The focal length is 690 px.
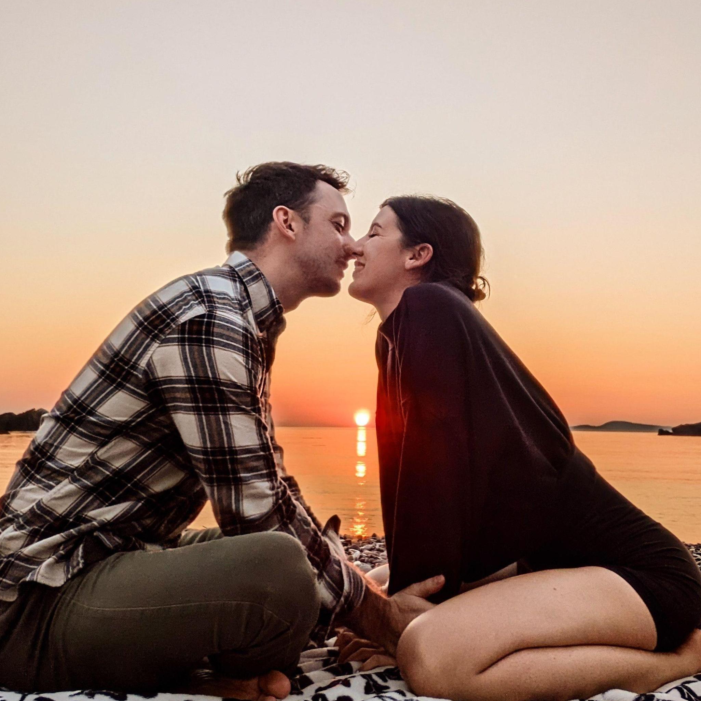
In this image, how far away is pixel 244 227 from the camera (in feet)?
9.63

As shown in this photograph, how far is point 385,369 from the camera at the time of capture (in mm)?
3161

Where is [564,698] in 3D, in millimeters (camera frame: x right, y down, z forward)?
(681, 1106, 2169)

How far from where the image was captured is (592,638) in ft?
7.29

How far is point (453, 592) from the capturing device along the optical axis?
2.46 metres

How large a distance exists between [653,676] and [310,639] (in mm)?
1360

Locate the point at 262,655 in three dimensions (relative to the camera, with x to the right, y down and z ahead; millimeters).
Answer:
(-274, 951, 2129)

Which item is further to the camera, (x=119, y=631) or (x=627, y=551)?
(x=627, y=551)

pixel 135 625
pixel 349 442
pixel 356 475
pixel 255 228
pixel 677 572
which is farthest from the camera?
pixel 349 442

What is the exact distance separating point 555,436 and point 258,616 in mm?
1266

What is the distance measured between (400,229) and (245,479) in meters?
1.64

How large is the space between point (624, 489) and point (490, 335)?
33.0 feet

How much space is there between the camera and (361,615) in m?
2.40

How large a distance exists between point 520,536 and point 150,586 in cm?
127

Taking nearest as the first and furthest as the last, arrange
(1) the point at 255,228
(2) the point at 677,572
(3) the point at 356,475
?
1. (2) the point at 677,572
2. (1) the point at 255,228
3. (3) the point at 356,475

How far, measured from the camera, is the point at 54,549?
2.05 metres

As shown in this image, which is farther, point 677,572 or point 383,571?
point 383,571

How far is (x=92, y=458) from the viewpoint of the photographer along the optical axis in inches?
82.7

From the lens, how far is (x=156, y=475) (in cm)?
217

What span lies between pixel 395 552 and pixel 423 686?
1.59ft

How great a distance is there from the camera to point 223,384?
6.85ft

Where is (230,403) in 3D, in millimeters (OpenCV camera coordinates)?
(-367, 161, 2096)
